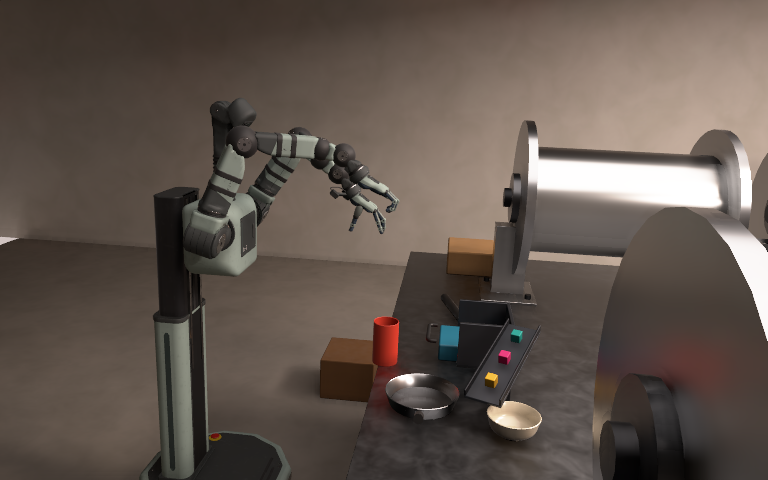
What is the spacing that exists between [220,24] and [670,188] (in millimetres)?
4334

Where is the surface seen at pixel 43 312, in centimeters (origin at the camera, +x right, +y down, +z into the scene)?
(-231.1, 49.2, 420.4)

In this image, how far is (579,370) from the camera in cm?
172.6

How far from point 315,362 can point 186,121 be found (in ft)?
9.592

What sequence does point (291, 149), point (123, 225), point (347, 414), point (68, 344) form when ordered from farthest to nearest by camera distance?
point (123, 225) > point (68, 344) > point (347, 414) > point (291, 149)

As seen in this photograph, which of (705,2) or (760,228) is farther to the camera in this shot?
(705,2)

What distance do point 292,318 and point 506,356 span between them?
9.693 ft

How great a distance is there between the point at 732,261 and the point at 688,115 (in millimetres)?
5096

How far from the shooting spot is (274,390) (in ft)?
10.792

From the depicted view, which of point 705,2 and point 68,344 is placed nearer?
point 68,344

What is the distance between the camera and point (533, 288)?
241.4 cm

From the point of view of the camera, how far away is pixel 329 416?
3.058 m

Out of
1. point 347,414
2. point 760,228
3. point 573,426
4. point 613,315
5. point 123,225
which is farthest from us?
point 123,225

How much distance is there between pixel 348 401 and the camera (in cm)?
320.9

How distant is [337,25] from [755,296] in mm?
5073

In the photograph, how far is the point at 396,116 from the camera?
529.6 cm

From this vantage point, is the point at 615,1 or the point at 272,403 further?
the point at 615,1

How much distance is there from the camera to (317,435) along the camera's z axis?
9.486ft

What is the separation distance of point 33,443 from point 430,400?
6.967 feet

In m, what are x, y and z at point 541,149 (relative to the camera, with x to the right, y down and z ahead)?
(0.551, -0.317, 2.167)

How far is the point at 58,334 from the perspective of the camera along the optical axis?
12.688 ft

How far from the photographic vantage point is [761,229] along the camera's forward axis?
2318 millimetres

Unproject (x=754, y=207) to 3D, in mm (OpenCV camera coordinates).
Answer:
(1425, -125, 2383)
